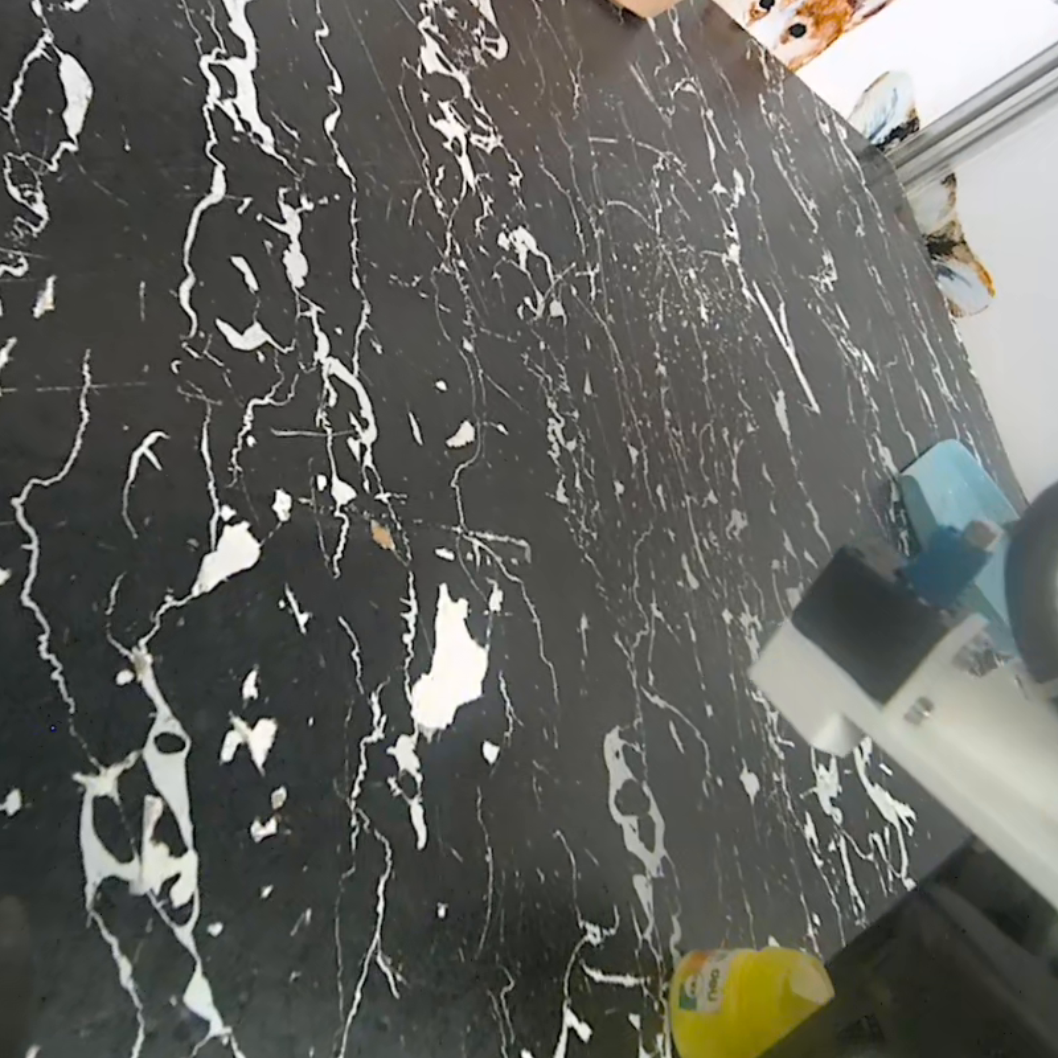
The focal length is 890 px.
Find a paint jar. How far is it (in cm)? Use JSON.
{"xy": [747, 995], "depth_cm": 24.3}
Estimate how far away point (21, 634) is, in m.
0.183
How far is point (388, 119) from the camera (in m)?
0.335
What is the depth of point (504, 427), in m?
0.312
